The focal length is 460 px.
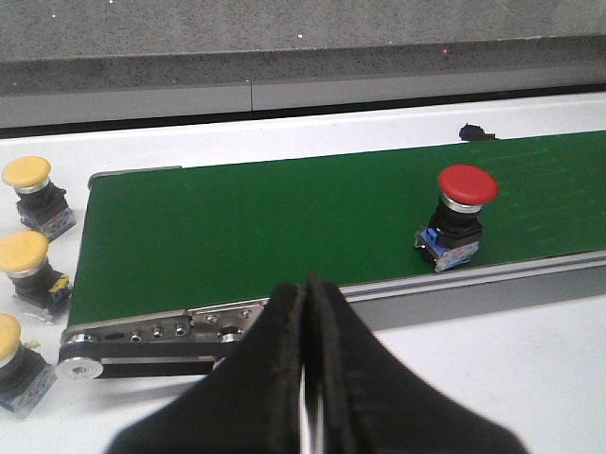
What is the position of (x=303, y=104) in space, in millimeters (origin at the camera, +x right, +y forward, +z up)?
(-1, 606, 132)

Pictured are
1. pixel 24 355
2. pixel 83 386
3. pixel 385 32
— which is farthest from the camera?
pixel 385 32

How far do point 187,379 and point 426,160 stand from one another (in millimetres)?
284

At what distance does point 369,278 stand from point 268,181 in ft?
0.429

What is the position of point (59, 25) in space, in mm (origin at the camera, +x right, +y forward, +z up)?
(-286, 548, 212)

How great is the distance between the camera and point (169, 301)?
1.054 ft

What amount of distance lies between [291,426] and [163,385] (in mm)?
321

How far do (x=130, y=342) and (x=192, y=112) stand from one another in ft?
1.132

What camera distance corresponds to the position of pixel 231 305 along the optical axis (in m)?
0.322

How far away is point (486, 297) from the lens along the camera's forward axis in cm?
39.0

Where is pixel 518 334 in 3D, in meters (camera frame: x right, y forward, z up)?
(0.180, 0.393, -0.108)

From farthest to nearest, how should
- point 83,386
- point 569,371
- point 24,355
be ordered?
point 569,371
point 83,386
point 24,355

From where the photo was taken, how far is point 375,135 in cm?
58.8

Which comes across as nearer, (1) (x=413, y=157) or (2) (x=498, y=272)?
(2) (x=498, y=272)

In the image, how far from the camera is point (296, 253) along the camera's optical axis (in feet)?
1.174

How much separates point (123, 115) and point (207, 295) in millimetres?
331

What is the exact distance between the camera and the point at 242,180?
413mm

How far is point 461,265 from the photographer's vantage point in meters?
0.359

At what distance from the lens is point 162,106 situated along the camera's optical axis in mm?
565

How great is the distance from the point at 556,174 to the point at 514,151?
4.3cm

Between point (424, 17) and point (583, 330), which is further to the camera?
point (424, 17)

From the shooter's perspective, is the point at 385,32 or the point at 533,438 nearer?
the point at 533,438

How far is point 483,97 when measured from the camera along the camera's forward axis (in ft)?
2.161
